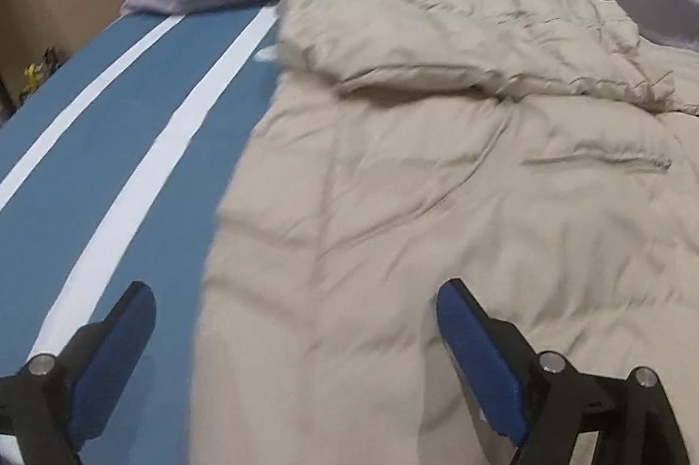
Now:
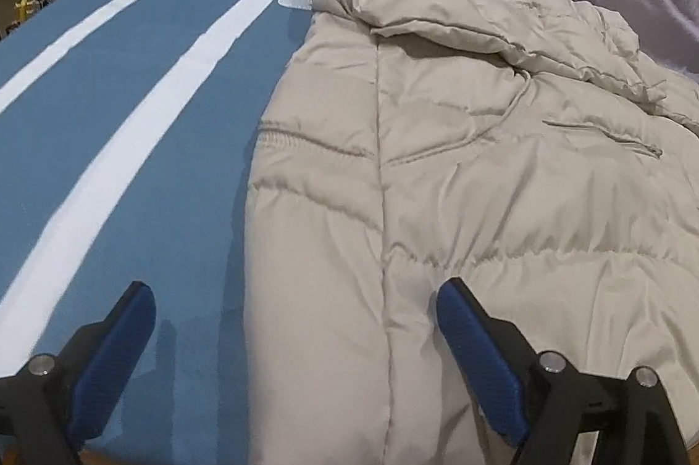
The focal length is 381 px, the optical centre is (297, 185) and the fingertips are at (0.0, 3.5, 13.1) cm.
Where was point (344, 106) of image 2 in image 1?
[293, 188]
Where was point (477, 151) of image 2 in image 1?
[431, 221]
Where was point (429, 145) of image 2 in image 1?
[378, 223]
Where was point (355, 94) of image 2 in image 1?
[308, 169]
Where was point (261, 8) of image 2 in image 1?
[238, 66]
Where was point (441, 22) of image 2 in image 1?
[405, 65]
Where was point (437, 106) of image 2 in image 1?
[400, 166]
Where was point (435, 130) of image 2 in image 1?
[387, 202]
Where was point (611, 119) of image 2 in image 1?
[607, 138]
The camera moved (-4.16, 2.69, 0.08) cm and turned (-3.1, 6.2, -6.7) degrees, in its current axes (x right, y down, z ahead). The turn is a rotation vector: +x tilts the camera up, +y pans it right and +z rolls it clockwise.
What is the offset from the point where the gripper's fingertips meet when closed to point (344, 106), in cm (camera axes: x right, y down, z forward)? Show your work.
In image 1: (293, 188)
Lens distortion: small
Corrected for the turn = (293, 188) rotated by (3.1, -6.2, 6.7) degrees = (253, 164)
Disparity in x = 253 - 344 = -91 px
Pixels from centre = 253 - 297 = -44 px
Depth = (focal length * move right - pixels from centre * move ahead) / disparity = (381 * (-4.16) - (-44) * 0.08) / (-91) = (-1584.96 - (-3.52)) / (-91) = -1581.44 / (-91) = 17.4 cm
Right of the camera = (x - centre x) * depth / focal length = (344 - 297) * 17.4 / 381 = 2.1 cm
Down from the camera = (y - centre y) * depth / focal length = (106 - 185) * 17.4 / 381 = -3.6 cm
Offset = (right, down, depth) - fingertips = (2.1, -3.6, 17.4) - (0.0, 3.5, 13.1) = (2.1, -7.1, 4.3) cm
Between the fingers? no
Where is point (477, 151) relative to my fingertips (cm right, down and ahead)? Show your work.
In image 1: (431, 221)
Lens distortion: too large to triangulate
Estimated depth ~ 14.5 cm
Right of the camera ~ 7.5 cm
Down from the camera ~ -1.4 cm
Offset = (right, down, depth) - fingertips = (7.5, -1.4, 14.5) - (0.0, 3.5, 13.1) = (7.5, -4.9, 1.4) cm
Between the fingers? no
